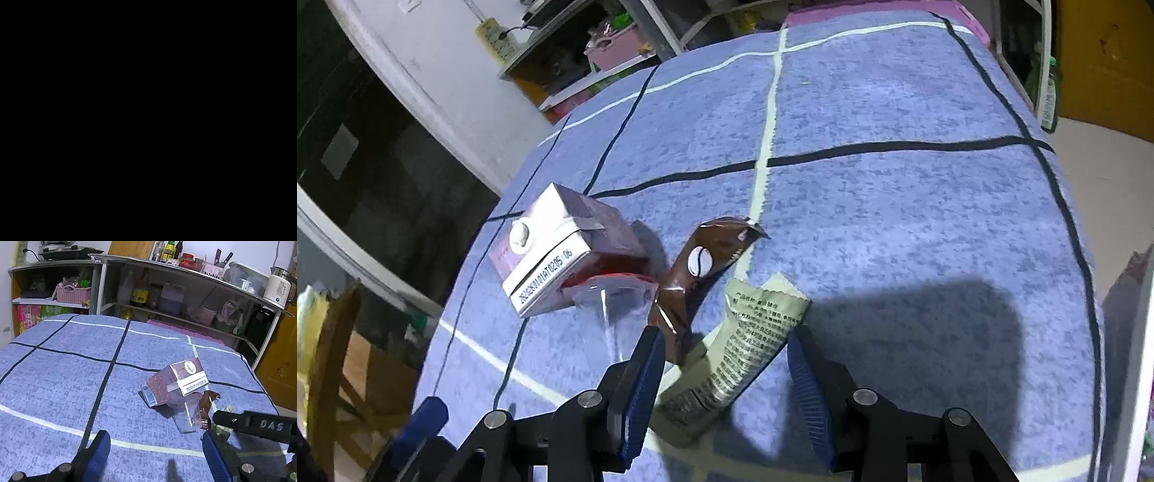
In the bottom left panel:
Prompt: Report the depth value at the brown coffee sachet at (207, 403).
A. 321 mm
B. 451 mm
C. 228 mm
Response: C

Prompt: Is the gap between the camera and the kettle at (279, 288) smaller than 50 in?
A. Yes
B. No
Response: A

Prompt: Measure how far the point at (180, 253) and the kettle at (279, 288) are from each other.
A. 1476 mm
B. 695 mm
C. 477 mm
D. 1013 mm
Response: B

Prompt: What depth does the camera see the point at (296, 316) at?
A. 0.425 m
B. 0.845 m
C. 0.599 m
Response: B

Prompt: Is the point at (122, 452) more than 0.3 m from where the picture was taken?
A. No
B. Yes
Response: A

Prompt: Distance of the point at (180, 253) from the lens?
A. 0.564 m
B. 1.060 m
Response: B

